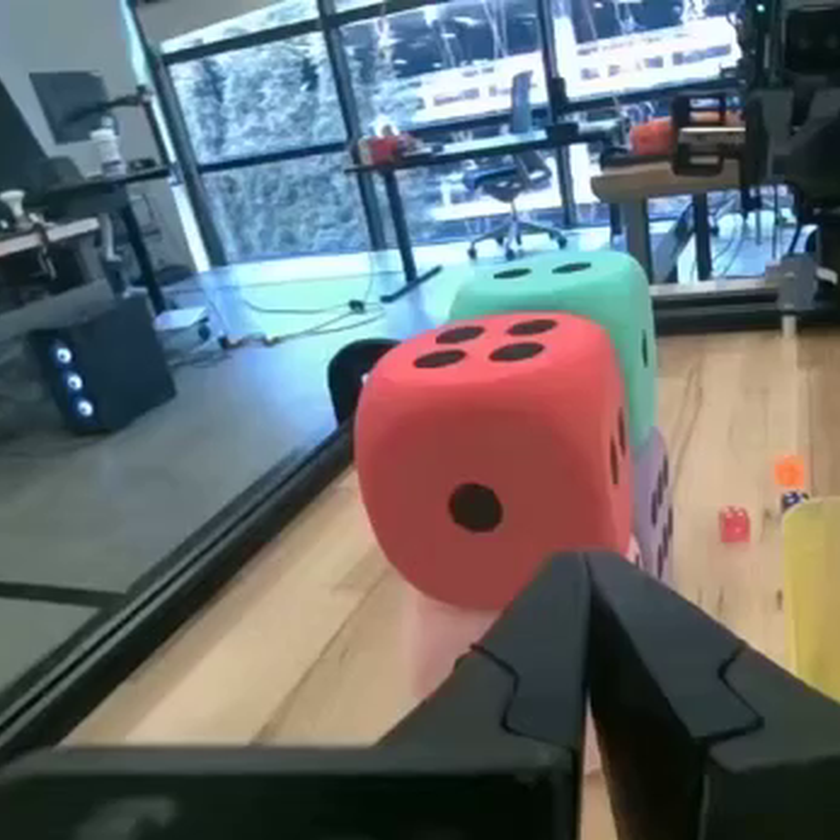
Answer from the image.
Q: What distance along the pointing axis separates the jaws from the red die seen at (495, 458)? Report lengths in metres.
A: 0.121
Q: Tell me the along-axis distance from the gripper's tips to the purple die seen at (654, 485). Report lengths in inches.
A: 9.2
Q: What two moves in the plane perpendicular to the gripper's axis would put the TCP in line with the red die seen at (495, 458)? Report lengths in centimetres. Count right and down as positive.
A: (-1.7, 2.9)
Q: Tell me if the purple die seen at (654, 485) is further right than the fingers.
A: yes
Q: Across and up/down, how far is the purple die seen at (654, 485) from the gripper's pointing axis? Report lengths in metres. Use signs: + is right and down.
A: (0.051, 0.085)
